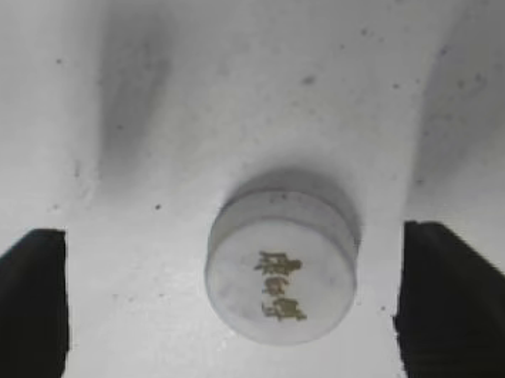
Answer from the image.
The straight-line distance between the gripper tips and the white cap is 1.2 cm.
